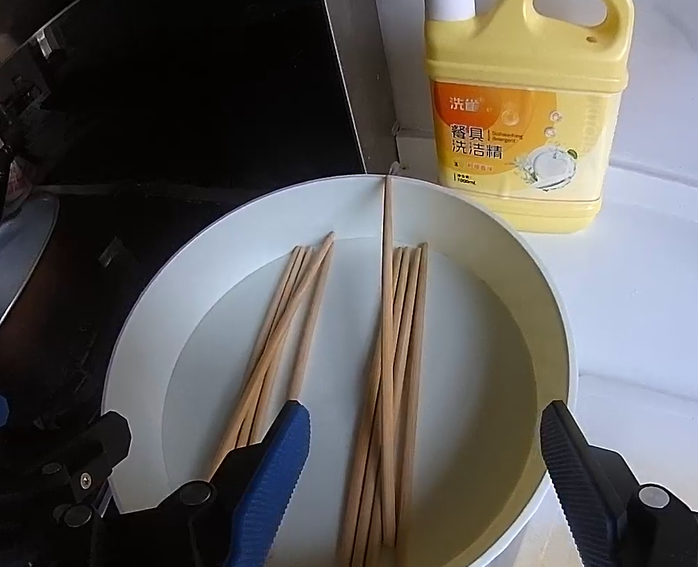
From the camera's viewpoint, the farther of the spot at [582, 530] and the spot at [456, 153] is the spot at [456, 153].
The distance from the camera to the spot at [107, 161] is 540 mm.
The z-distance from the camera to the spot at [646, 449] is 199 mm.
